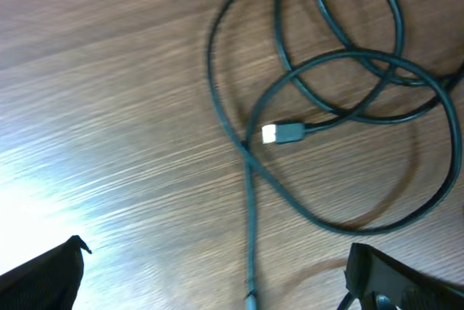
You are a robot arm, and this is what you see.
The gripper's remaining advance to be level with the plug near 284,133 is 11.1 centimetres.
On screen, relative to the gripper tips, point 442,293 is lower.
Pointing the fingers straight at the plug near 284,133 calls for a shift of 4.5 centimetres to the right and 0.4 centimetres up.
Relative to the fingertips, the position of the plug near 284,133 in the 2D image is higher.
